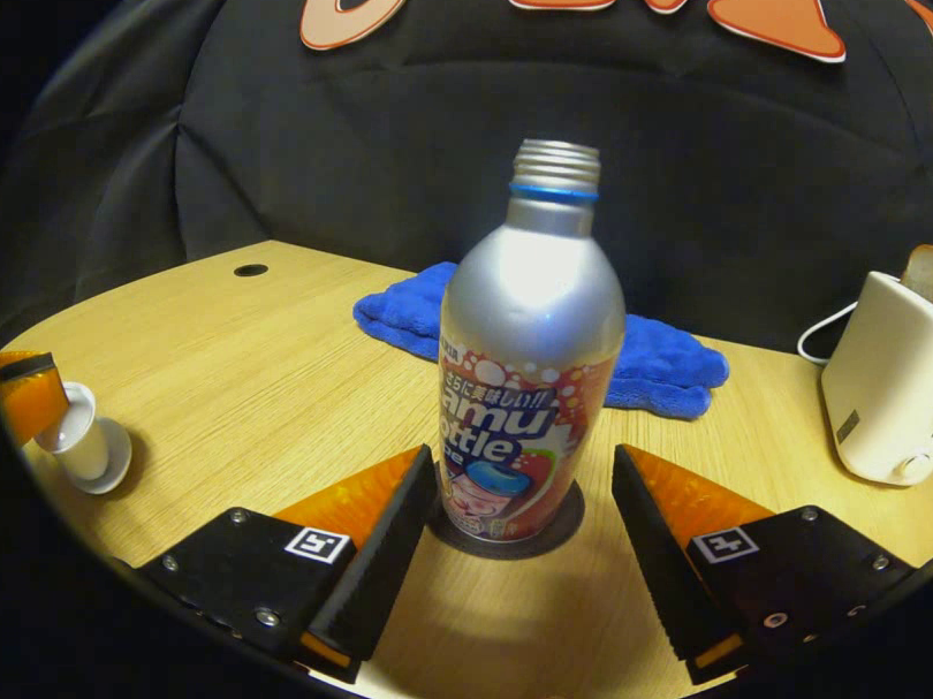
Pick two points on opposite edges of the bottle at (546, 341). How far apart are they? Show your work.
Physical span ~ 4.9 cm
Edge pixels: (440, 336), (619, 346)
Apparent span = sqrt((619 - 440)**2 + (346 - 336)**2) = 179 px
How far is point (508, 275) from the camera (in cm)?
9.1
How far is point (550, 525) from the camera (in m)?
0.146
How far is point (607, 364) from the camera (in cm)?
10.0
